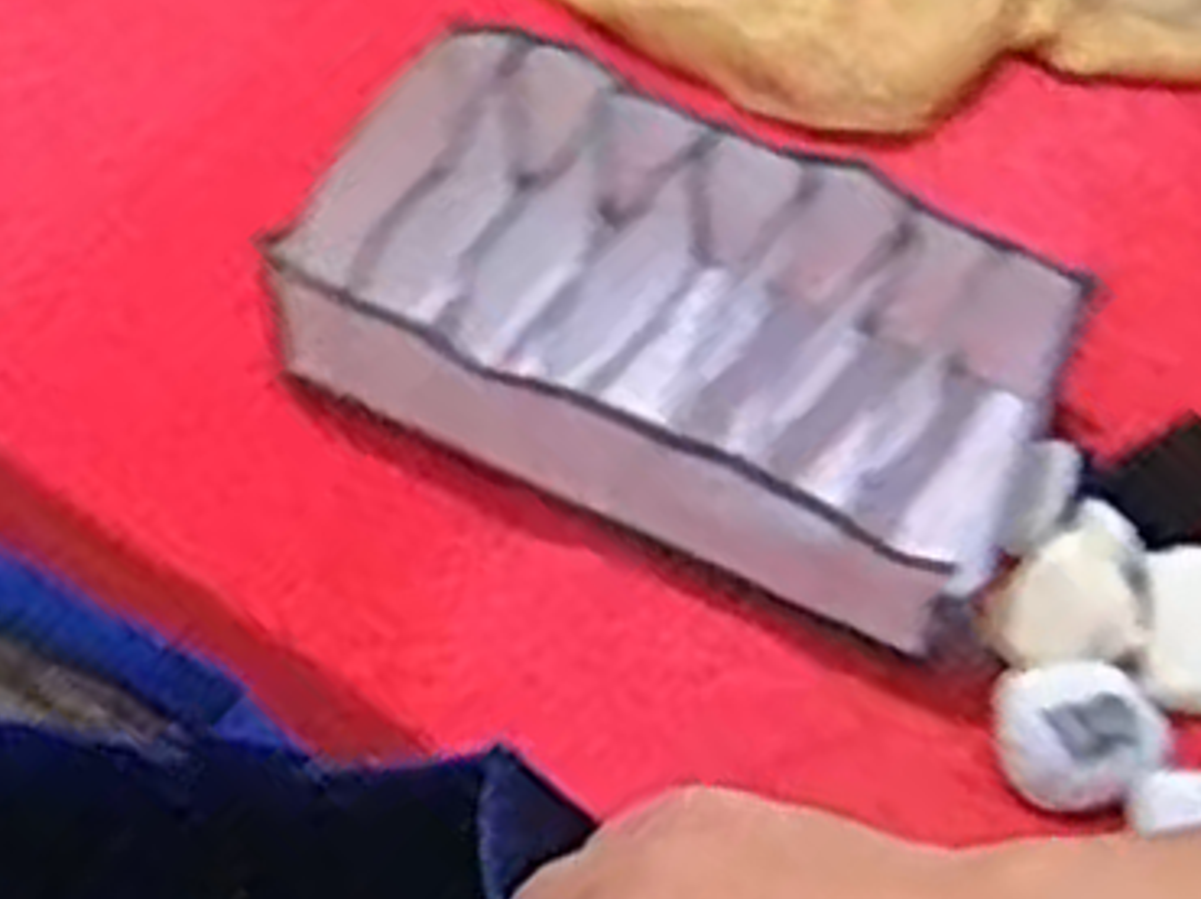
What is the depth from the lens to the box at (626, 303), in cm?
107.3
